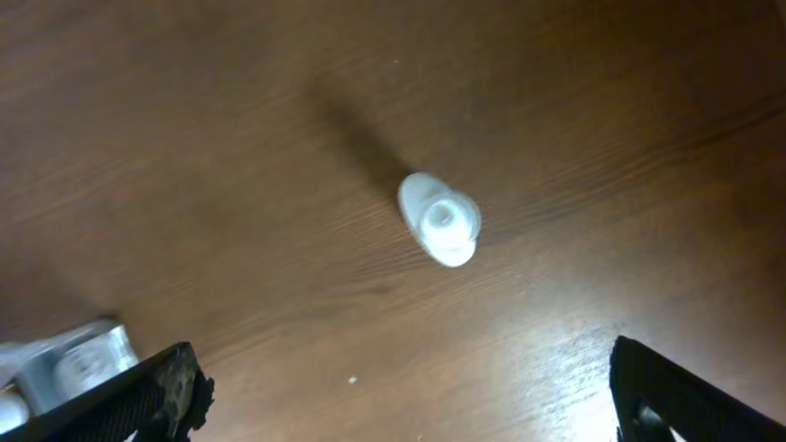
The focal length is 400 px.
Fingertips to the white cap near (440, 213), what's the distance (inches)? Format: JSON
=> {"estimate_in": 4.8}
